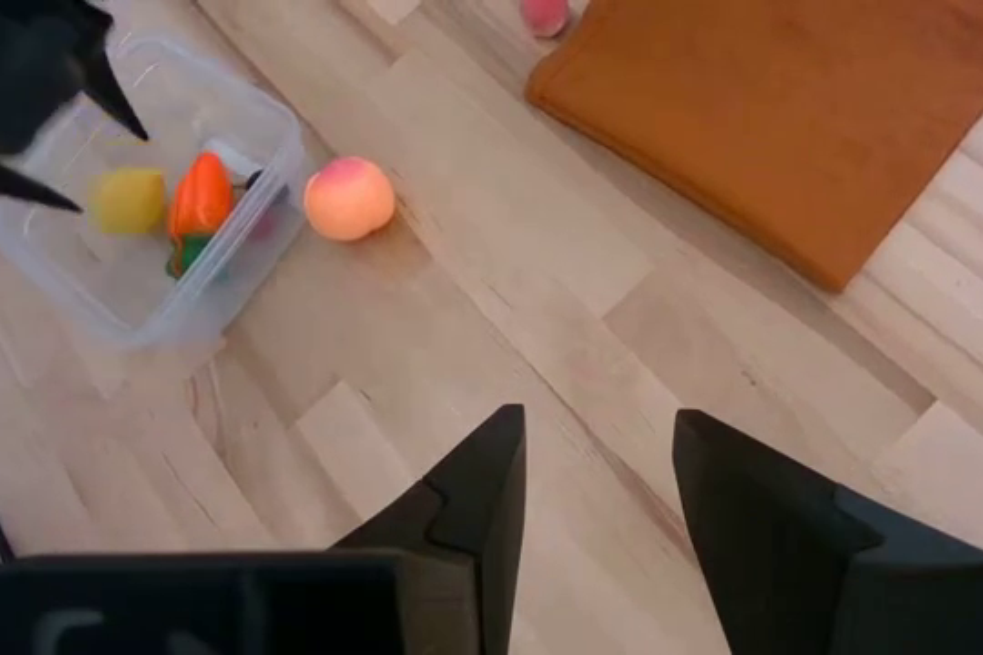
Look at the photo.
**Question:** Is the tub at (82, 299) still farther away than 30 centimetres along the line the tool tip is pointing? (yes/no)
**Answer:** No

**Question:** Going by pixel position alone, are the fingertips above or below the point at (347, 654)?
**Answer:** Above

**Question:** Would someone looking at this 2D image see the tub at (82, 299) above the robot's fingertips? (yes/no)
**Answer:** Yes

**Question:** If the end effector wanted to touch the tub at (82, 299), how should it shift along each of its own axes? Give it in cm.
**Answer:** 28.0 centimetres to the left; 4.7 centimetres down; 23.5 centimetres forward

